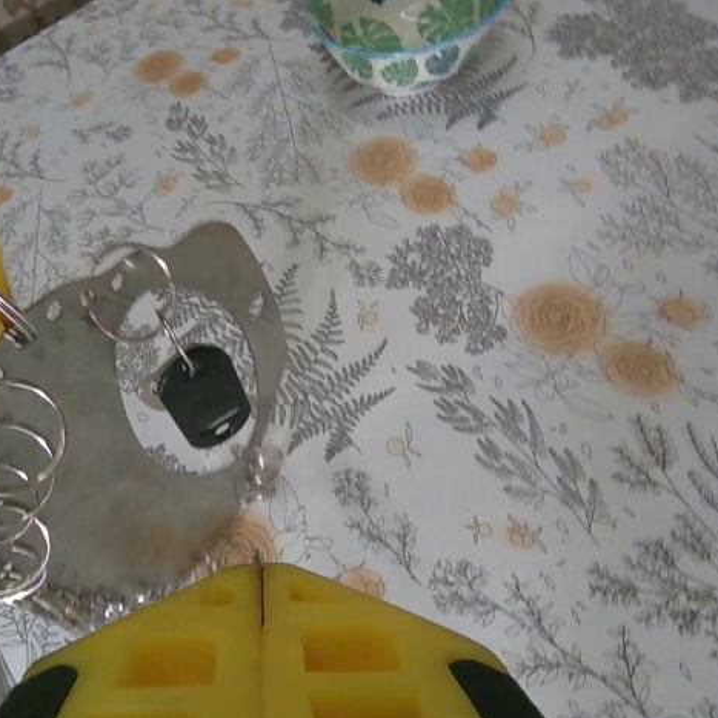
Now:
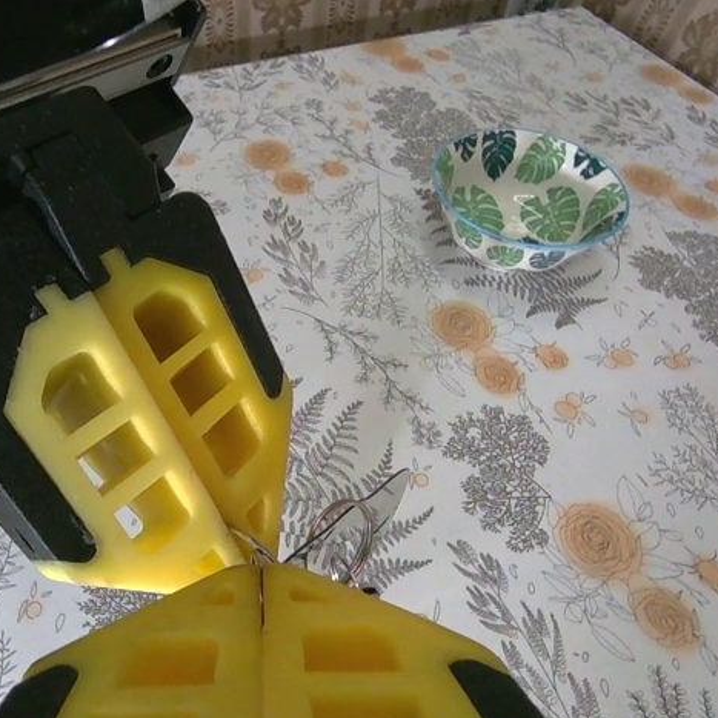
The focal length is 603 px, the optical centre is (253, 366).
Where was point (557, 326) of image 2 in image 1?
[479, 128]
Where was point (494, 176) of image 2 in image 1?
[379, 0]
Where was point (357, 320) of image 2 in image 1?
[277, 191]
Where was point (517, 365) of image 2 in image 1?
[445, 179]
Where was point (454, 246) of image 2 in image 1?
[359, 87]
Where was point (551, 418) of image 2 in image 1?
[489, 219]
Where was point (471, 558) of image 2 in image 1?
[433, 374]
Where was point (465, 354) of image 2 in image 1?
[390, 186]
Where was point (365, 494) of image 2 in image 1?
[317, 348]
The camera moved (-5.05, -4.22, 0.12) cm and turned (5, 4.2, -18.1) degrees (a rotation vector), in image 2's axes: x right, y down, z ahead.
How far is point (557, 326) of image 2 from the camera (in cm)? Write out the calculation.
Same point in image 1: (479, 128)
Lens distortion: small
Without the rotation = (479, 128) rotated by (-5, -4.2, 18.1) degrees = (477, 262)
Disparity in x = 477 - 557 = -80 px
Pixels from centre = 477 - 253 = 224 px
Depth = (focal length * move right - pixels from centre * move ahead) / disparity = (603 * (-5.05) - 224 * 0.12) / (-80) = (-3045.15 - 26.88) / (-80) = -3072.03 / (-80) = 38.4 cm
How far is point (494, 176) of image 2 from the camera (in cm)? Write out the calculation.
Same point in image 1: (379, 0)
Lens distortion: small
Without the rotation = (379, 0) rotated by (-5, -4.2, 18.1) degrees = (422, 120)
Disparity in x = 422 - 494 = -72 px
Pixels from centre = 422 - 253 = 169 px
Depth = (focal length * move right - pixels from centre * move ahead) / disparity = (603 * (-5.05) - 169 * 0.12) / (-72) = (-3045.15 - 20.28) / (-72) = -3065.43 / (-72) = 42.6 cm
